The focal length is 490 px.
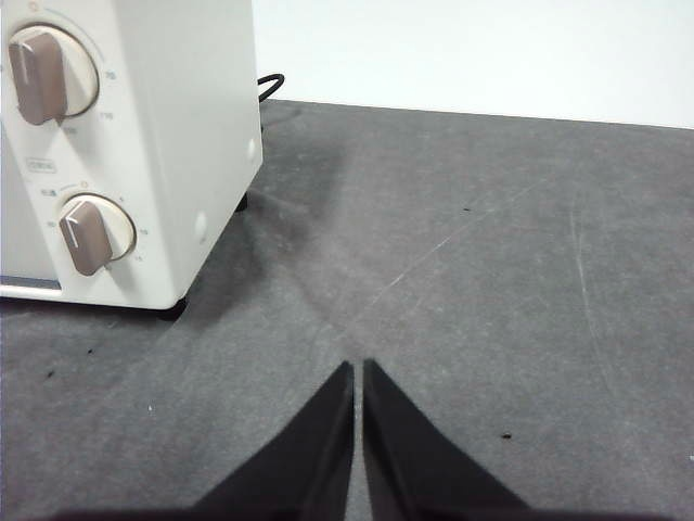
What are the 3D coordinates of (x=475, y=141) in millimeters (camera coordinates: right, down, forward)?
(143, -141, 587)

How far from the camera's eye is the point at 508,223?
426 mm

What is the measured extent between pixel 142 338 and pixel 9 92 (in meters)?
0.14

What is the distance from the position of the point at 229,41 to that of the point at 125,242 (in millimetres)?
150

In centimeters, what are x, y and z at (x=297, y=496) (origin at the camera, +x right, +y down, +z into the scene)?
(-0.8, 3.3, 6.9)

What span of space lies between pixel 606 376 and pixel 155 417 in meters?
0.25

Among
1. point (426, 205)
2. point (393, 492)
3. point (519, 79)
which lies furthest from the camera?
point (519, 79)

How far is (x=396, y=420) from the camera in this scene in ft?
0.29

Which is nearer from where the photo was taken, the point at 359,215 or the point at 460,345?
the point at 460,345

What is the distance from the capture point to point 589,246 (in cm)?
39.9

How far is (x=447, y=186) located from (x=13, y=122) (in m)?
0.36

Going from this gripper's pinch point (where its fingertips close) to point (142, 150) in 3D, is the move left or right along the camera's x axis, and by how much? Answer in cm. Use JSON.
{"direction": "left", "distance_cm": 9.6}

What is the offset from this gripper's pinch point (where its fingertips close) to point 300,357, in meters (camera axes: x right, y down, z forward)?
(-0.033, 0.027, 0.159)

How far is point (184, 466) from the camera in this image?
223 mm

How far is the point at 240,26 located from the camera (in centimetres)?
33.2

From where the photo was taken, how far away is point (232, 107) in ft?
1.09

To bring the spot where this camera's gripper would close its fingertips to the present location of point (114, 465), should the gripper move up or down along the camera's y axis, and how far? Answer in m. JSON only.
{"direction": "down", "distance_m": 0.063}

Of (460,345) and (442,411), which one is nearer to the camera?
(442,411)

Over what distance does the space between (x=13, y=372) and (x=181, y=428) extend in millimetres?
103

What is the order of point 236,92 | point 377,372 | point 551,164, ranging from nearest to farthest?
point 377,372
point 236,92
point 551,164

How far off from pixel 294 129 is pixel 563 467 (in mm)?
474

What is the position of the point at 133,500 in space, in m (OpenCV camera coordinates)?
(-0.094, 0.103, 0.209)

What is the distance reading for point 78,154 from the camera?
0.22m

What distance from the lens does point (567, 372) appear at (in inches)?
11.14

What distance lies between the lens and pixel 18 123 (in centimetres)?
21.4

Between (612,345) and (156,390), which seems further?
(612,345)

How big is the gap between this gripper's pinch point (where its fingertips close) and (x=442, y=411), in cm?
14.9
